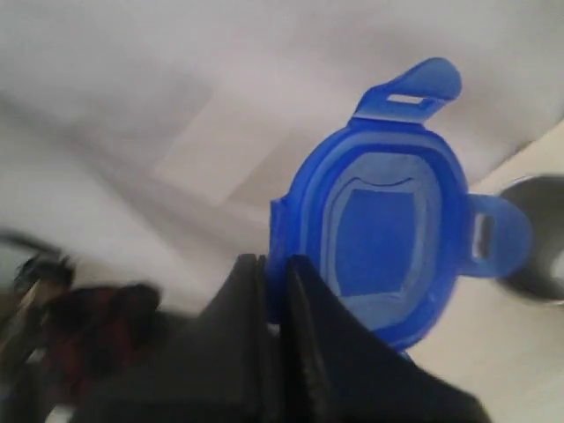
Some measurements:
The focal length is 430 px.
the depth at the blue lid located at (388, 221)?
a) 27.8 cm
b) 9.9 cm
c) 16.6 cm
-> c
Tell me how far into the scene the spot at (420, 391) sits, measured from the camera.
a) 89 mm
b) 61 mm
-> b
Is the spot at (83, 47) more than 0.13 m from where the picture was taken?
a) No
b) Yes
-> b
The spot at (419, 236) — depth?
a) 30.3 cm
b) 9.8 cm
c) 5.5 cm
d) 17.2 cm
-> d
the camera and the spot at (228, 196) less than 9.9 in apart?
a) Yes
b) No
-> b
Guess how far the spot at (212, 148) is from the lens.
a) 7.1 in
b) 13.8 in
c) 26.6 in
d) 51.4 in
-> b
